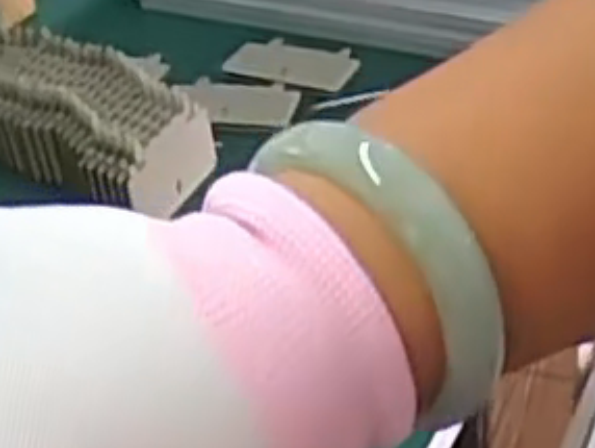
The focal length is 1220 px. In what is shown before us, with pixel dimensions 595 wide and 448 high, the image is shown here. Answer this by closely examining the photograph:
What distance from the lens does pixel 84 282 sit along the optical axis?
0.753ft

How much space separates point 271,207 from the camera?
0.25 metres

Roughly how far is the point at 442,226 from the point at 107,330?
2.85 inches

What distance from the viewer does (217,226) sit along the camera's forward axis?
9.94 inches

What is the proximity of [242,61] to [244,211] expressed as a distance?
544 millimetres

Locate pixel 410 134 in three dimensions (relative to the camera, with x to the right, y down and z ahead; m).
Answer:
(0.026, -0.021, 0.279)

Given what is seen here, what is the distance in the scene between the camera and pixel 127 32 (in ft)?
3.06

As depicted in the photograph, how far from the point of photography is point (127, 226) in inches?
9.66

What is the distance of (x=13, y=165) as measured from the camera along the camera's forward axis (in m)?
0.73

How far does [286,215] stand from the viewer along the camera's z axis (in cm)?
25.1

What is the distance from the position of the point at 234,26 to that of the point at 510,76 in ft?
2.02

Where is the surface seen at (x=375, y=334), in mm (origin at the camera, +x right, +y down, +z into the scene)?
(15, 21, 237)

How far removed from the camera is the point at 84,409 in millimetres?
213

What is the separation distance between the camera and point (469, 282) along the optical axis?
253 millimetres

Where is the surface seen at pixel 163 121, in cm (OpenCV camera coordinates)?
(-7.4, -5.7, 67.8)

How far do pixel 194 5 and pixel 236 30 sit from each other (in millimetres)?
37
